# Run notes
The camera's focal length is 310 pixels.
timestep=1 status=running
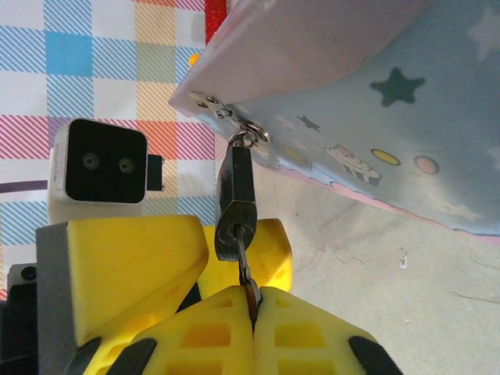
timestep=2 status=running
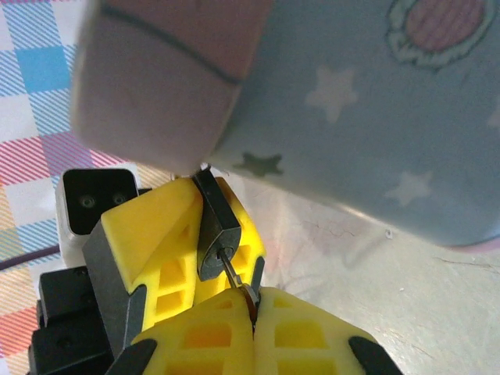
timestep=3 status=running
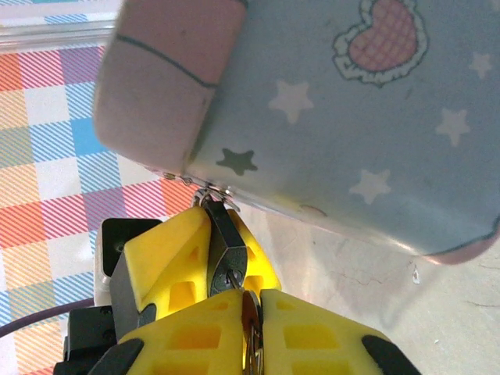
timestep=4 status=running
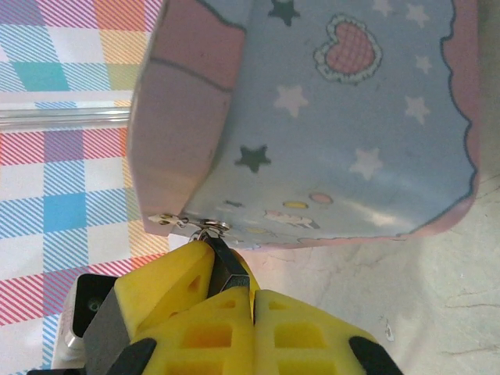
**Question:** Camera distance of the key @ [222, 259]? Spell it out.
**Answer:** One hundred nine millimetres

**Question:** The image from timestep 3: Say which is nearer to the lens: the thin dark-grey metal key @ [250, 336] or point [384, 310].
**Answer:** The thin dark-grey metal key @ [250, 336]

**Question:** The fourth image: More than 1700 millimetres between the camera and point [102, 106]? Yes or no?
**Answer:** No

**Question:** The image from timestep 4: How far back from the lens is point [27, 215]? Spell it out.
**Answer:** Six hundred seventy-five millimetres

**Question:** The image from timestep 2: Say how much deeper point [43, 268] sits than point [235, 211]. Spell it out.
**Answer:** Five hundred forty millimetres

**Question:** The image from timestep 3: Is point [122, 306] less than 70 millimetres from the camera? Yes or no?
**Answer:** No

